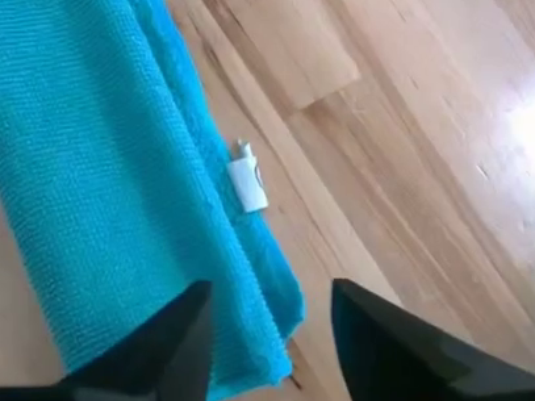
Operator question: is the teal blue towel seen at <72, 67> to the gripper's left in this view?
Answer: Yes
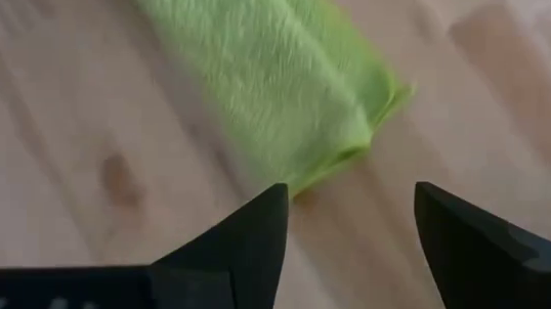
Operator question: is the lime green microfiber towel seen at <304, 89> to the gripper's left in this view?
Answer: Yes
